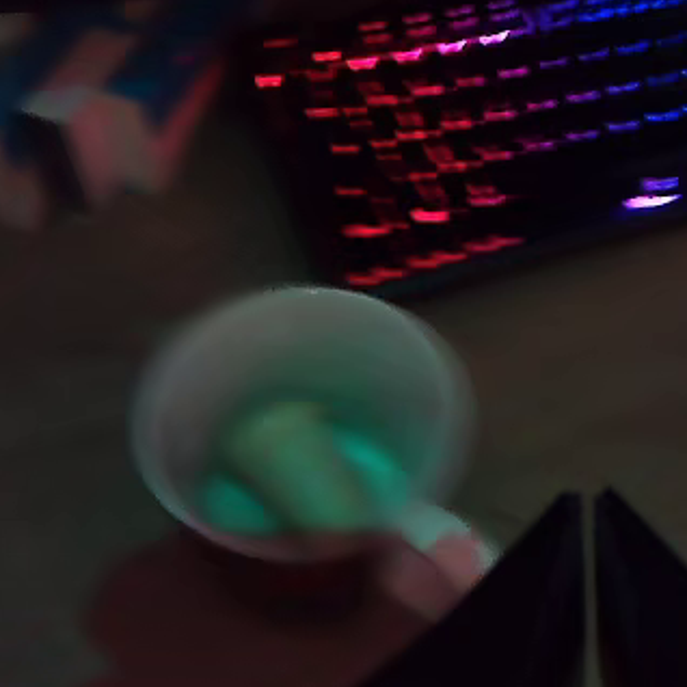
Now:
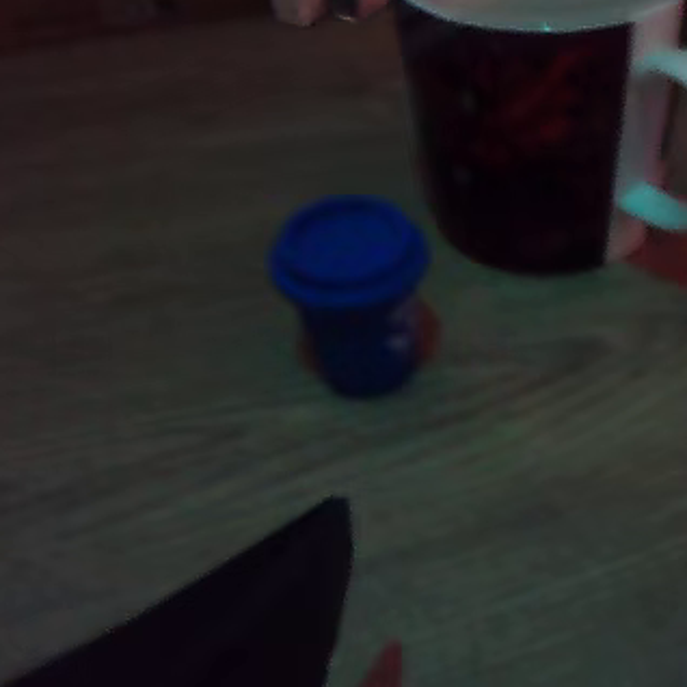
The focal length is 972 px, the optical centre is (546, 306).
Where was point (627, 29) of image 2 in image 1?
[392, 527]
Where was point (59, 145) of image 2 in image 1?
out of view
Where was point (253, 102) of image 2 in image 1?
out of view
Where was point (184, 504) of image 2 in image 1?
out of view
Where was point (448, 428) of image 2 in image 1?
out of view
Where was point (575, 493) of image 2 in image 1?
out of view
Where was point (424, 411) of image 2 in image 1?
out of view
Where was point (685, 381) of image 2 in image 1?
out of view
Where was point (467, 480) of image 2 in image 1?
out of view
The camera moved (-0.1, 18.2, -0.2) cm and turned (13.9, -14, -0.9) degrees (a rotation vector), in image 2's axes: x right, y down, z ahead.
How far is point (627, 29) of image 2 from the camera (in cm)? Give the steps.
Same point in image 1: (392, 527)
Lens distortion: small
Without the rotation = (392, 527) rotated by (-13.9, 14, 0.9) degrees = (623, 792)
Shift in y = 792 - 29 = 763 px
Pixels from centre = 792 - 306 = 486 px
Depth = (focal length * move down - pixels from centre * move ahead) / shift = (972 * 18.2 - 486 * (-0.2)) / 763 = (17690.4 - (-97.2)) / 763 = 17787.6 / 763 = 23.3 cm
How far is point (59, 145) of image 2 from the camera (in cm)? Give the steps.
Same point in image 1: out of view, so can't triangulate
Depth ≈ 33.8 cm
